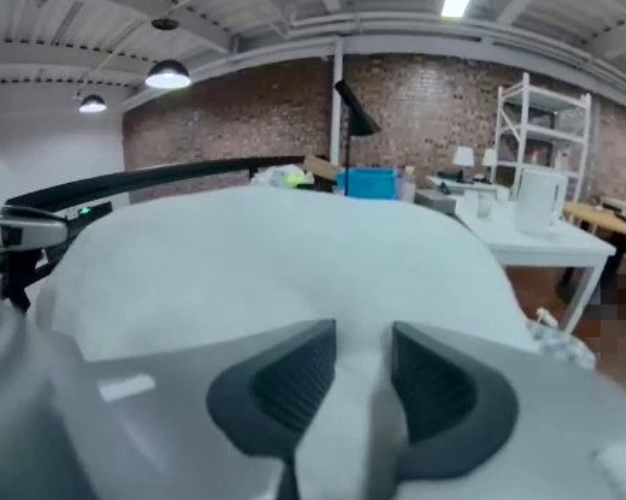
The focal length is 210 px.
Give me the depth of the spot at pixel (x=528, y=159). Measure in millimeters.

roughly 1699 mm

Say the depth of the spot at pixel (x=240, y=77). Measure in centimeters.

roughly 281.9 cm

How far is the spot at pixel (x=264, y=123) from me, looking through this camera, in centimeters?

roughly 297.8 cm

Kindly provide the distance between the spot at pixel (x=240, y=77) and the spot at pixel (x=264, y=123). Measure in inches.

roughly 38.1 in

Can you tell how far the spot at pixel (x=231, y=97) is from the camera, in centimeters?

roughly 300.6 cm

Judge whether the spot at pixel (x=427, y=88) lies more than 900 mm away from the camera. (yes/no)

yes

